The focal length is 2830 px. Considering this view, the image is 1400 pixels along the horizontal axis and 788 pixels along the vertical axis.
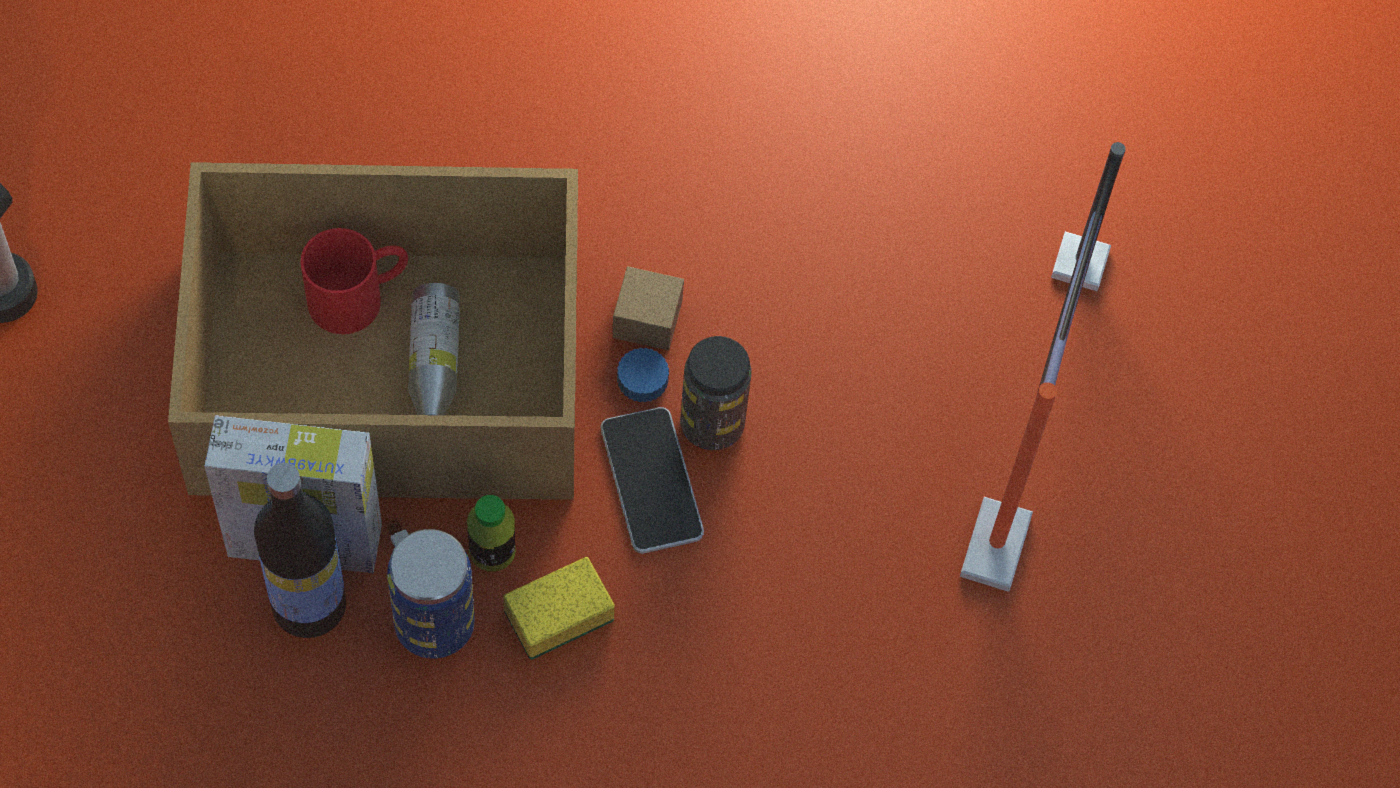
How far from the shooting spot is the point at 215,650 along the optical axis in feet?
9.38

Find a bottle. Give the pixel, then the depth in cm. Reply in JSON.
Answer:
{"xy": [299, 557], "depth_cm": 270.0}

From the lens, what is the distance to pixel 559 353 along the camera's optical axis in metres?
3.03

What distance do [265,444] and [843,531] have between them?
61.9cm

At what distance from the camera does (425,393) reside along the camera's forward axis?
2.95 metres

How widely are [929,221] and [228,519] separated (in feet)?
2.78

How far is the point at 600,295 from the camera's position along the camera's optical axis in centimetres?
306.6

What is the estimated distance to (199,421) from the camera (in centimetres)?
278.7

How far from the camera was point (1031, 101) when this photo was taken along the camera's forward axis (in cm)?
320.4

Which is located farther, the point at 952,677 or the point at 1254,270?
the point at 1254,270

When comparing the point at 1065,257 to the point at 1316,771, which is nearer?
the point at 1316,771

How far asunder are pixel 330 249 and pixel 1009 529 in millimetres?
777

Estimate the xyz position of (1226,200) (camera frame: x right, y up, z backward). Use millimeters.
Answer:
(588, 216, -3156)

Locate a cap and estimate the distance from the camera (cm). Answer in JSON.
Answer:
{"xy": [642, 375], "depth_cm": 300.1}

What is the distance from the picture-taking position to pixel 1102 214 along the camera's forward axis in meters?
2.92

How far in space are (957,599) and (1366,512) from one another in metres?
0.45

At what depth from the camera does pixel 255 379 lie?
299.8 centimetres

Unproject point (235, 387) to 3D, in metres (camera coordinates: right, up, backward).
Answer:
(-0.492, 0.007, -2.992)
